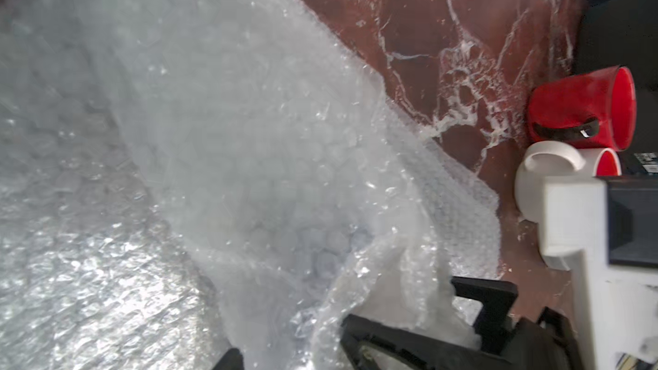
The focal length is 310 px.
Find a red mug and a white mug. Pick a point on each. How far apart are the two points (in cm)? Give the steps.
Red mug: at (580, 109), depth ≈ 33.8 cm
White mug: at (552, 157), depth ≈ 34.2 cm
Offset across the image ≈ 5.6 cm
Depth offset = 34.2 - 33.8 = 0.4 cm
Straight-line distance = sqrt(offset across the image^2 + depth offset^2) = sqrt(5.6^2 + 0.4^2) = 5.6 cm
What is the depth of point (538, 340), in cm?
14.5
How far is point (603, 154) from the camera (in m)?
0.337
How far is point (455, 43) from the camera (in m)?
0.314
